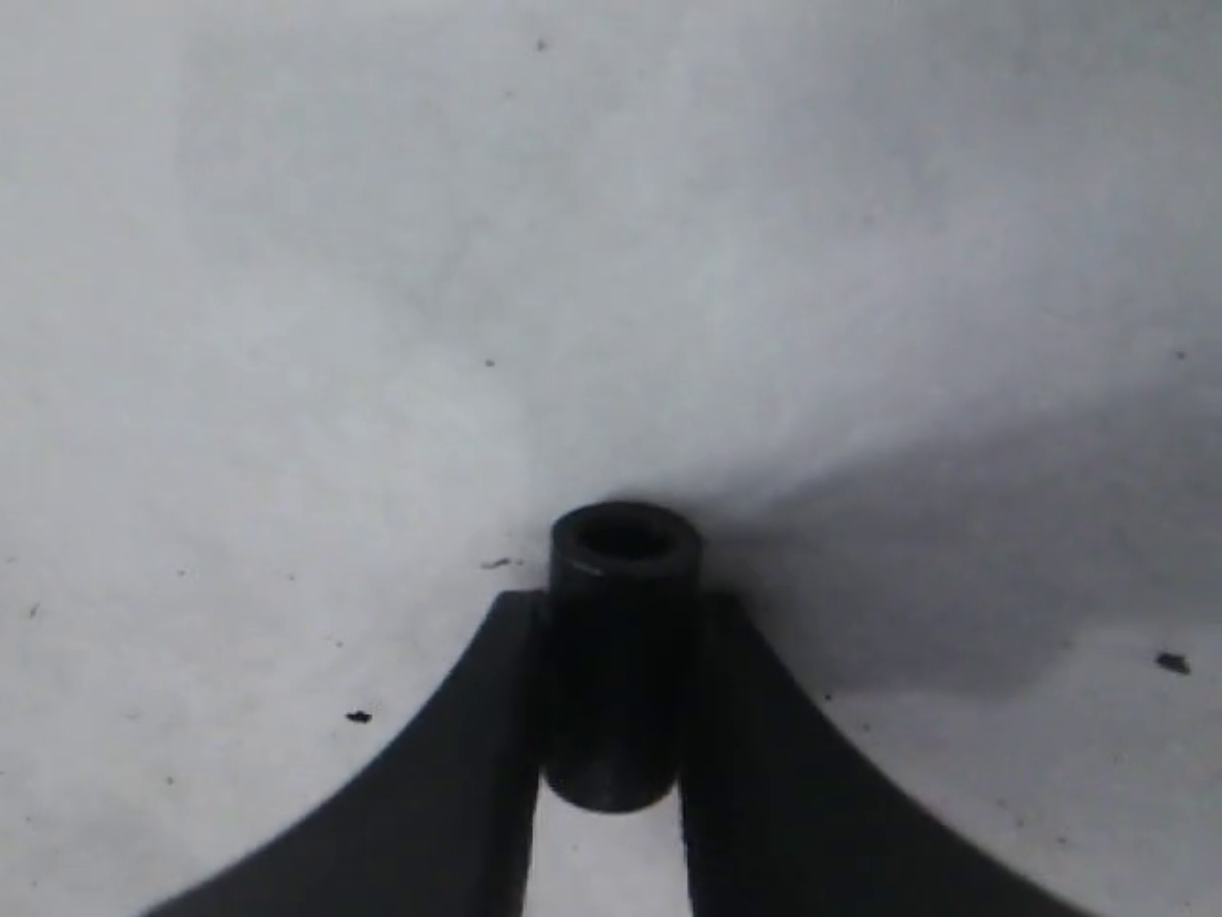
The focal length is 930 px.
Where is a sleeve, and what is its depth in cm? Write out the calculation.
Location: (621, 677)
Edge pixels: (612, 813), (628, 502)
Size in the image = sqrt((628 - 612)**2 + (813 - 502)**2) = 311 px
Real size ~ 3.6 cm
Distance from the camera = focal length * real size / size in the image = 930 * 3.6 / 311 = 10.8 cm
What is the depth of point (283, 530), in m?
0.13
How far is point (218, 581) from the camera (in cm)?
13.7
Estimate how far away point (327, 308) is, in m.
0.12
